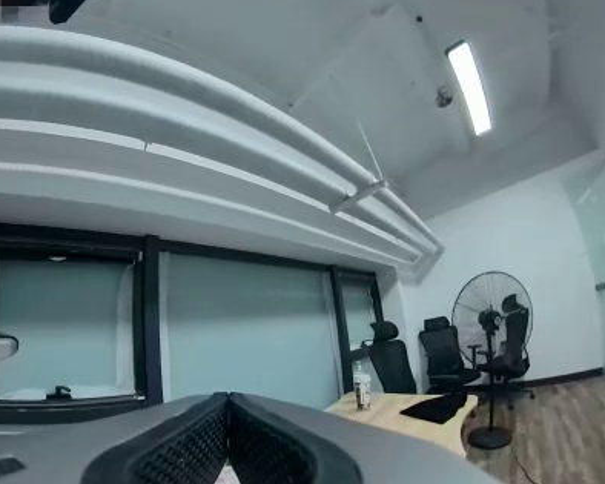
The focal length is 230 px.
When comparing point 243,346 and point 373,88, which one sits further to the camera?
point 373,88

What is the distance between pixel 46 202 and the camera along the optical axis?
570 mm

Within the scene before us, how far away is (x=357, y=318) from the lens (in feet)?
7.864

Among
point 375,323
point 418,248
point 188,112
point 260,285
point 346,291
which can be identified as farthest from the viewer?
point 418,248

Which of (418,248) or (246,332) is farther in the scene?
(418,248)

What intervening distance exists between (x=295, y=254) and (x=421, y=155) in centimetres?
266.7

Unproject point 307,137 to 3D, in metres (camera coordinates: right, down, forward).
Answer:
(0.037, -0.461, 1.024)

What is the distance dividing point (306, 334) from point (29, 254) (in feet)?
6.221

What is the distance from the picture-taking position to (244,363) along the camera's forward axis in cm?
131.6

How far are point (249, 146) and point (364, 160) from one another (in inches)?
96.10

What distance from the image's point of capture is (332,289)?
217.8cm

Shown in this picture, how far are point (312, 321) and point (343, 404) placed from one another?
2.653 feet

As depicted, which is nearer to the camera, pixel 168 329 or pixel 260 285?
pixel 168 329

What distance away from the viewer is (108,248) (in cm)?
87.2

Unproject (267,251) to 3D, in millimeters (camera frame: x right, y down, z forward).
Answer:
(-240, 63, 1630)

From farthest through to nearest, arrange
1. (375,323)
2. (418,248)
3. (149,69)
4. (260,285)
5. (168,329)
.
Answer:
(418,248)
(375,323)
(260,285)
(168,329)
(149,69)

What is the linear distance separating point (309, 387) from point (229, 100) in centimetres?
190.7

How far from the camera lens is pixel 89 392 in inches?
24.65

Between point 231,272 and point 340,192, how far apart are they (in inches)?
34.47

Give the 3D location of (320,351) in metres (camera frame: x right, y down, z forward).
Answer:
(0.180, 0.909, 1.866)

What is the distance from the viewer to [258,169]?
1.128 m

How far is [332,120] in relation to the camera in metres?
2.431

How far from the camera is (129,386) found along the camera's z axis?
2.531 feet
